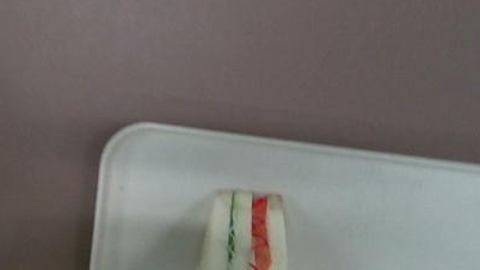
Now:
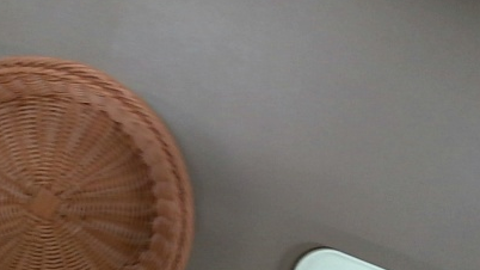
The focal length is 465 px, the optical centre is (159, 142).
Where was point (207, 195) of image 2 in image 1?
out of view
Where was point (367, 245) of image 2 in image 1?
[200, 105]
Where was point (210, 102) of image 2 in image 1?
out of view
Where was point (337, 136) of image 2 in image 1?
out of view
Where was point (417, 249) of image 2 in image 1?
[274, 92]
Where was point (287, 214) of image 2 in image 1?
[74, 89]
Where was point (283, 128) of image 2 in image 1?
out of view
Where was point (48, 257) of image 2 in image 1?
out of view
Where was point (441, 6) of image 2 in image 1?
out of view
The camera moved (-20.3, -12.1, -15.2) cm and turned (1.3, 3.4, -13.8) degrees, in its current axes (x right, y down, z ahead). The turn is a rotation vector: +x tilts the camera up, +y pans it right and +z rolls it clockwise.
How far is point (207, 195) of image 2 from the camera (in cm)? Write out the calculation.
Same point in image 1: out of view, so can't triangulate
Depth ≈ 48.1 cm
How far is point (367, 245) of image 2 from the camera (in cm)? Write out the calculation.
Same point in image 1: (200, 105)
Lens distortion: small
Corrected for the turn = (200, 105) rotated by (-1.3, -3.4, 13.8) degrees = (179, 123)
Disparity in x = 179 - 367 = -188 px
Pixels from centre = 179 - 159 = 20 px
Depth = (focal length · move right - pixels from centre · move ahead) / disparity = (465 · (-20.3) - 20 · (-15.2)) / (-188) = (-9439.5 - (-304)) / (-188) = -9135.5 / (-188) = 48.6 cm
